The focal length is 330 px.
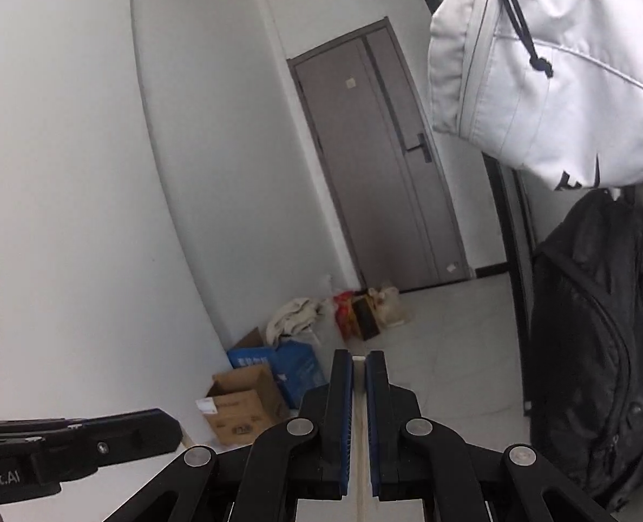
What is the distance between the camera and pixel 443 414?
1.054m

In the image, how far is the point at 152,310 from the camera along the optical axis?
107.3 cm

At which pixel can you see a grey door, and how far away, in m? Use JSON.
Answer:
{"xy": [388, 158], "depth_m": 2.262}

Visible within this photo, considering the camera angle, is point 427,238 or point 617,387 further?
point 427,238

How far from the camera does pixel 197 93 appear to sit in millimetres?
1504

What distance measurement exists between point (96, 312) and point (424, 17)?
2505mm

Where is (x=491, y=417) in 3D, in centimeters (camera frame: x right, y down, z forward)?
(56.0, 52.8, 92.8)

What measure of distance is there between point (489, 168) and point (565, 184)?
1.808ft

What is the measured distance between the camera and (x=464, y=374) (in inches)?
48.39

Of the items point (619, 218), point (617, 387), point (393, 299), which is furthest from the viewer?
point (393, 299)

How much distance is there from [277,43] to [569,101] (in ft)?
8.964

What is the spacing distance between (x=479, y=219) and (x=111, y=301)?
7.113ft

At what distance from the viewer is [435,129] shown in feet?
0.885

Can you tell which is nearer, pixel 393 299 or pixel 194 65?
pixel 194 65

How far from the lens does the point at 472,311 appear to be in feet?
5.742

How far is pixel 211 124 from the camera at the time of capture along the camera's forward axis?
62.20 inches

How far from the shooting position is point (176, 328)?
45.07 inches

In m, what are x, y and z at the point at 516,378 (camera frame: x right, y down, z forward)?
(0.729, 0.449, 1.053)
